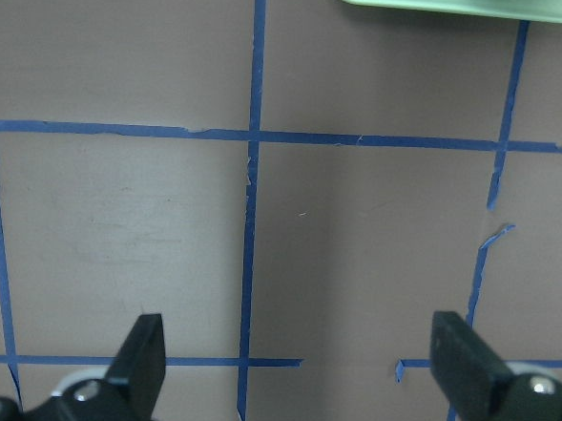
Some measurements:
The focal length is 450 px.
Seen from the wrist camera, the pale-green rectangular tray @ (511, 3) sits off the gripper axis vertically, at 17.4 cm up.
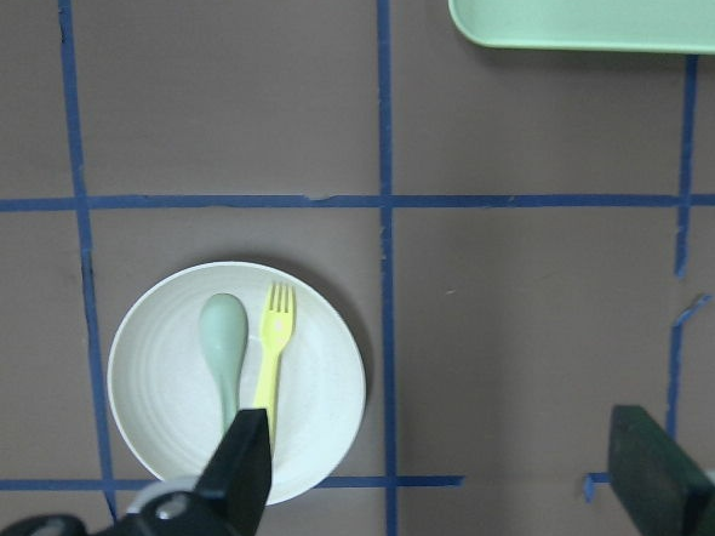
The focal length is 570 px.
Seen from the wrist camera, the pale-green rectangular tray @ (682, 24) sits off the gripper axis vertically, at 17.6 cm up.
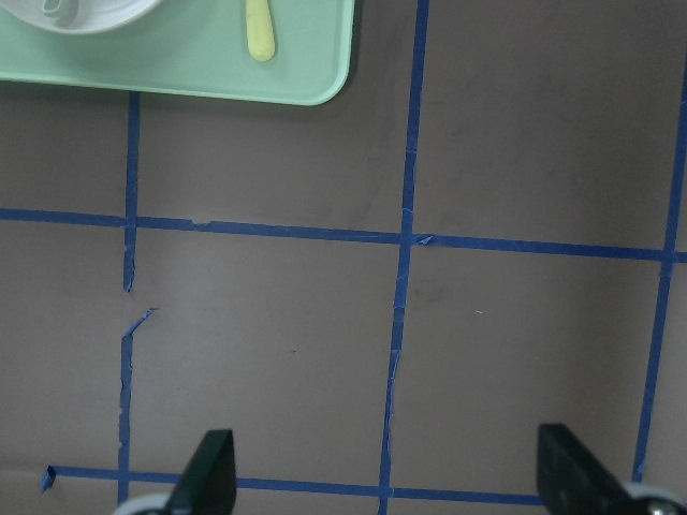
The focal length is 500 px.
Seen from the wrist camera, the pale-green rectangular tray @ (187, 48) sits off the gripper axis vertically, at 20.7 cm up.
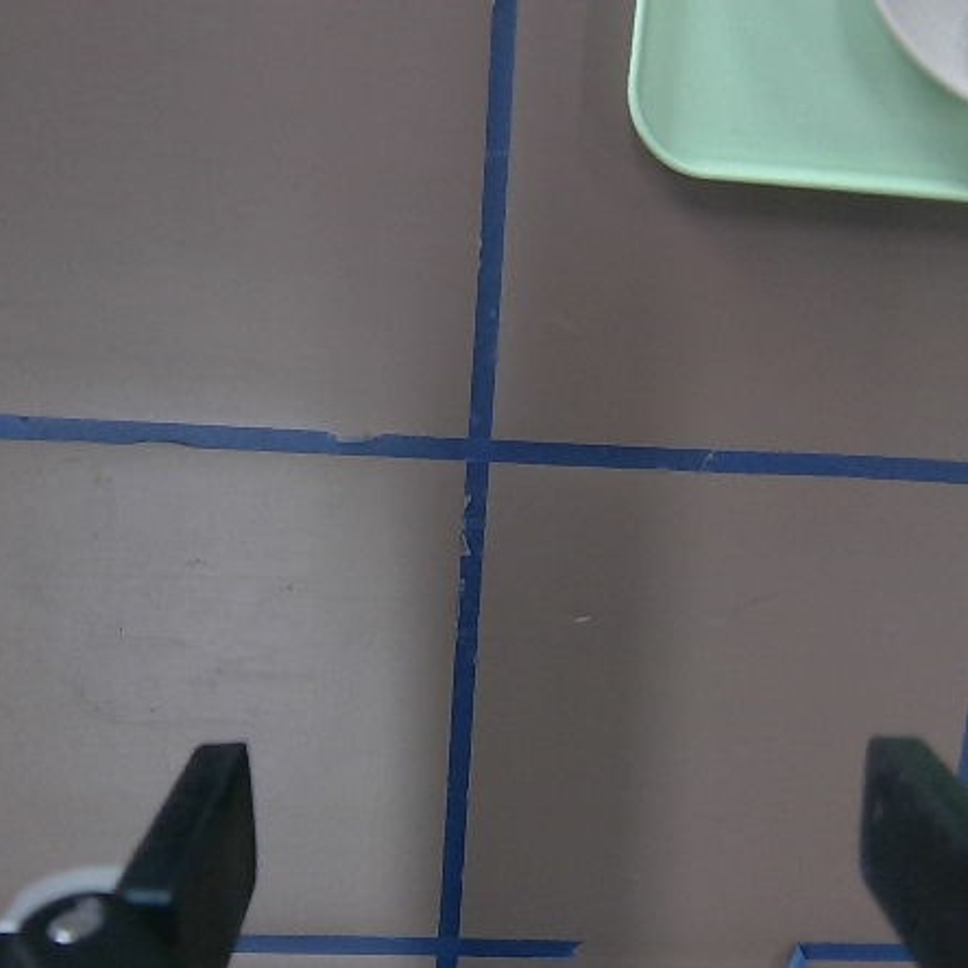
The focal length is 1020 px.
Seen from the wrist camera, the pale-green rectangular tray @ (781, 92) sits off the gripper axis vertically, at 15.5 cm up.
